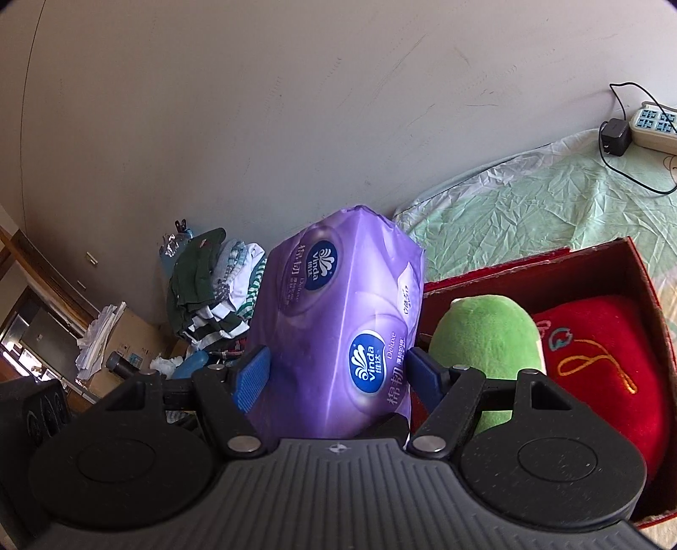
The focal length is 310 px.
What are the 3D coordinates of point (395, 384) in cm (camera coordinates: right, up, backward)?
(2.3, -4.4, -12.1)

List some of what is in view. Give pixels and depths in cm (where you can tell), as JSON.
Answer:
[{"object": "red box", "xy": [601, 270], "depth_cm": 17.5}, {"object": "green patterned sheet", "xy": [529, 194], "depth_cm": 42.8}, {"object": "power strip", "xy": [656, 127]}, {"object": "green plush toy", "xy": [486, 338], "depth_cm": 15.5}, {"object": "red cushion", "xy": [601, 355], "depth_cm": 12.7}]

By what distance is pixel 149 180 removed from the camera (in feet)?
2.582

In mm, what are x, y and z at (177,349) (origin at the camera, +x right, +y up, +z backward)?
(-559, -256, -974)

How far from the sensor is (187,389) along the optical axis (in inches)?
3.17

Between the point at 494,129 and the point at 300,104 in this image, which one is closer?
the point at 494,129

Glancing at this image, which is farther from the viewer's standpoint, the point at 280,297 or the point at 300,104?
the point at 300,104

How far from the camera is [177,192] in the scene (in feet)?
2.617

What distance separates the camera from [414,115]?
509 millimetres

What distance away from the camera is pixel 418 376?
0.368 feet

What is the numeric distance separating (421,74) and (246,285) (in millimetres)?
552

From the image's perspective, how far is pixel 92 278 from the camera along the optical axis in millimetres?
1469

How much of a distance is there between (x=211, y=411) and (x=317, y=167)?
25.00 inches

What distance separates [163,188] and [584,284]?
0.970 m

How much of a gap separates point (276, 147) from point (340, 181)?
0.158 meters

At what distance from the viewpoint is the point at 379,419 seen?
116 millimetres

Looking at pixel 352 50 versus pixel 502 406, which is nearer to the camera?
pixel 502 406

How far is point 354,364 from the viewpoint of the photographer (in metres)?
0.112
